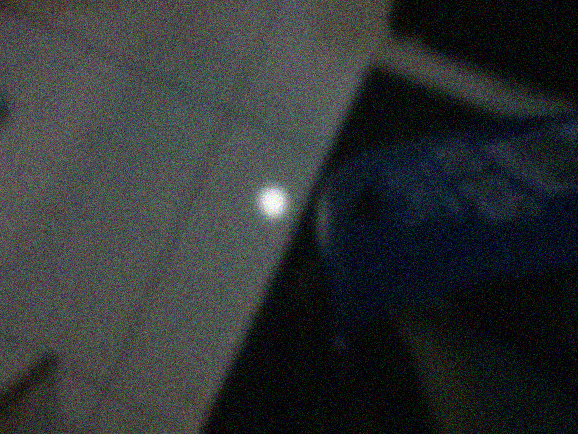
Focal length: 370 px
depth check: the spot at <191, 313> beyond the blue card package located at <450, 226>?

yes

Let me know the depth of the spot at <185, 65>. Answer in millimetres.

approx. 833 mm

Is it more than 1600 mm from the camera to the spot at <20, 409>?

no

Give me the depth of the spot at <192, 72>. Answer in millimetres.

approx. 836 mm

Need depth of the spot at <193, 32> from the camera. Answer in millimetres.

approx. 827 mm

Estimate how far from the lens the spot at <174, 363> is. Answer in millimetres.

approx. 845 mm

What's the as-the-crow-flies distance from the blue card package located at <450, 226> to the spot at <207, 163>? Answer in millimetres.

approx. 801 mm

